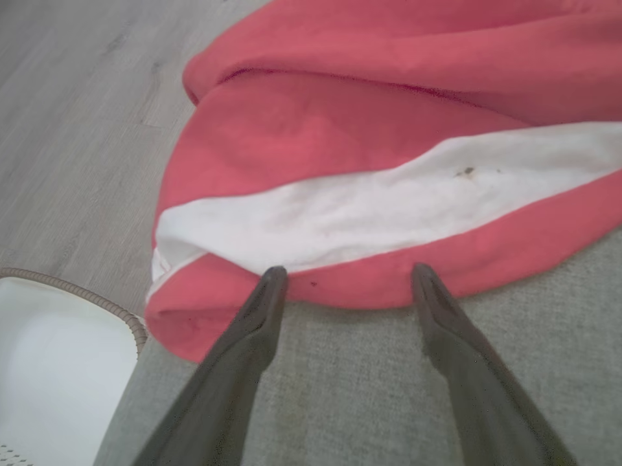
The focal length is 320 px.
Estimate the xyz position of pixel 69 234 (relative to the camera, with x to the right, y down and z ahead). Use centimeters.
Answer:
(-44.6, 0.4, 62.6)

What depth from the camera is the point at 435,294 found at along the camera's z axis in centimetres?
8.6

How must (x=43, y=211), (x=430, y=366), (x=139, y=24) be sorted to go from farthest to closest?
(x=139, y=24) → (x=43, y=211) → (x=430, y=366)

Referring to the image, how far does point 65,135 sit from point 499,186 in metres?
0.89

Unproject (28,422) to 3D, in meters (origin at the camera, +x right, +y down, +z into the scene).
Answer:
(-0.364, 0.244, 0.416)

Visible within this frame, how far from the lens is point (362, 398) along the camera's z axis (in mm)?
97

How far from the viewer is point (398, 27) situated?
0.11 m

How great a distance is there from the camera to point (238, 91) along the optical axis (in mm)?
120

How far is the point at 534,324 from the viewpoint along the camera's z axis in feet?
0.30

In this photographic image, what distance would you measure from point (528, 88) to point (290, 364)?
0.401 ft

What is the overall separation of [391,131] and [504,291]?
0.221 feet

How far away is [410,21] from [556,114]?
0.195 feet

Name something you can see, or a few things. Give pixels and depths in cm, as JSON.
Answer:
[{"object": "basket", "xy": [62, 292], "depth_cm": 42.9}, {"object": "floor", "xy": [30, 97], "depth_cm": 81.3}, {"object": "garment", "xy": [387, 129], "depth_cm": 11.1}]

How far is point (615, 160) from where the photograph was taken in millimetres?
97

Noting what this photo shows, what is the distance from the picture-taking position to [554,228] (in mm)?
95

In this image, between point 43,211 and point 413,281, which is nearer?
point 413,281

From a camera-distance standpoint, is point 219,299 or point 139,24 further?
point 139,24

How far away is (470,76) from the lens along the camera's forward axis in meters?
0.10
